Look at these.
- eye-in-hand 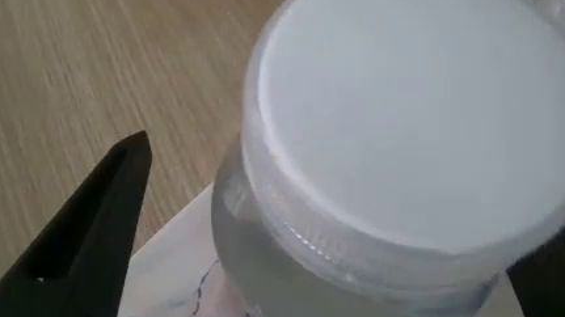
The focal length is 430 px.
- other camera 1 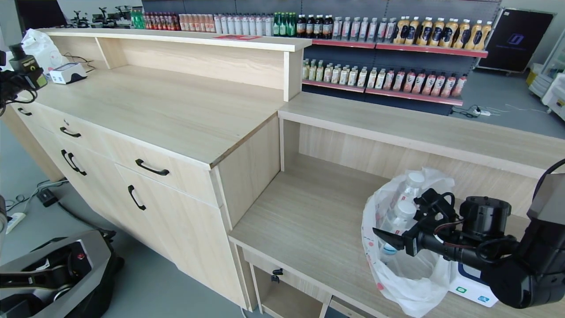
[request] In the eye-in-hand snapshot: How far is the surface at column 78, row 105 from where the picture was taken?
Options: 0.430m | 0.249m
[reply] 0.249m
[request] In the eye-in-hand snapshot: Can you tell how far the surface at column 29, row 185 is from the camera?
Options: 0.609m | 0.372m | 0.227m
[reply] 0.227m
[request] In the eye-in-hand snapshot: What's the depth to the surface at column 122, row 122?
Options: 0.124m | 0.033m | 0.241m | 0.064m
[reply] 0.241m
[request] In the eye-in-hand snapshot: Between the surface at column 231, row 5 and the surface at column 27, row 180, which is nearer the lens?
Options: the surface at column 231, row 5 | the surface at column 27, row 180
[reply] the surface at column 27, row 180
